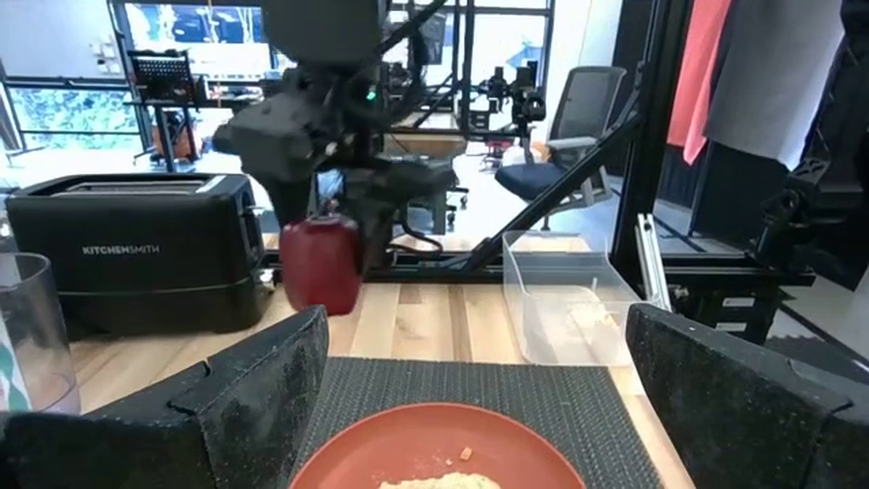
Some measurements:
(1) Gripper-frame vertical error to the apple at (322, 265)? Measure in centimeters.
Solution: You'd move 6.8 cm down.
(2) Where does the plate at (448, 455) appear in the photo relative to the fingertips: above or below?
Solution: The plate at (448, 455) appears below the fingertips in the photo.
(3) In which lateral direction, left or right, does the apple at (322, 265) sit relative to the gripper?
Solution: My answer: left.
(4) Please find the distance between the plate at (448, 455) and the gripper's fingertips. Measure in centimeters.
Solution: roughly 26.6 cm
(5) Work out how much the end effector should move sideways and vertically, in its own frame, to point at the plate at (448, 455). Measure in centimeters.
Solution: You'd move 0.3 cm left and 20.8 cm down.
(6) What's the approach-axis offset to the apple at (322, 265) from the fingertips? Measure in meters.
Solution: I'd say 0.207 m.
